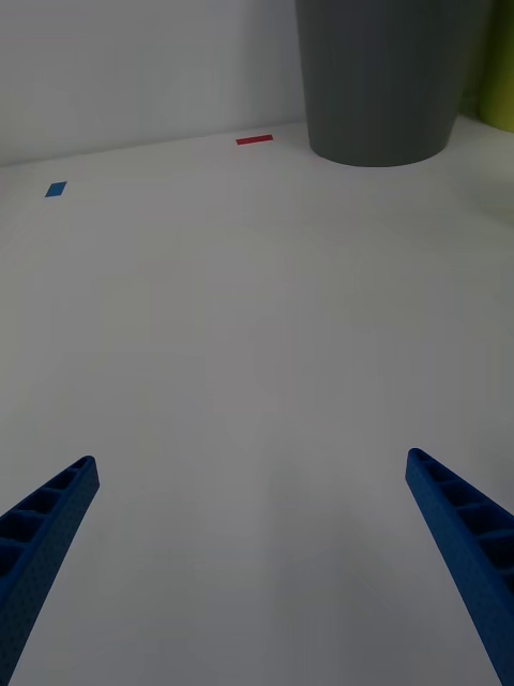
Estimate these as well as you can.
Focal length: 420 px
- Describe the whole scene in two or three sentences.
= Two ribbed blue gripper fingers reach in from the lower corners over a mostly empty white surface. Near the back lie a small flat blue piece and a thin red strip. A large dark gray bin-like container stands at the upper right, with part of a yellow-green one beside it at the edge.
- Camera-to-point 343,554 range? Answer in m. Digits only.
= 0.177
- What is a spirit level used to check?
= Whether a surface is level or plumb
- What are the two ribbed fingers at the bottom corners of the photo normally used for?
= Gripping and holding objects
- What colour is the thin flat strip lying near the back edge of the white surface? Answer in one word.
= Red
